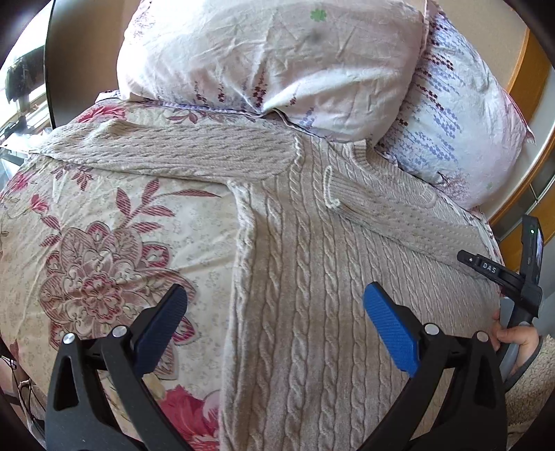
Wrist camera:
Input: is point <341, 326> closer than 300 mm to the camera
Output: Yes
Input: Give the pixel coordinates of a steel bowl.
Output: I'd need a view that shows the steel bowl, and this one doesn't.
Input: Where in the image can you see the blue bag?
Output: I can't find the blue bag in this picture.
